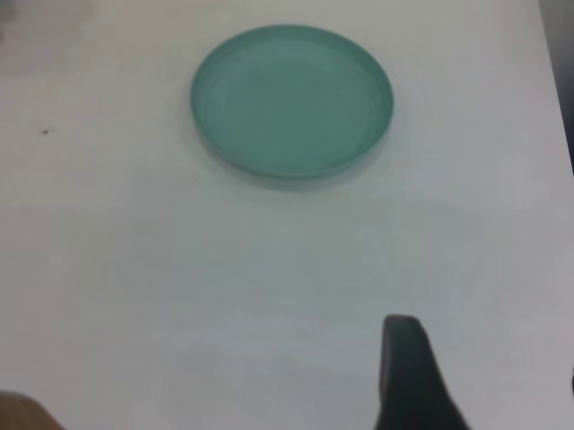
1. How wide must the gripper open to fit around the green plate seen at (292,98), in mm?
200 millimetres
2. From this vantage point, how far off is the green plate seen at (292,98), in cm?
56.3 centimetres
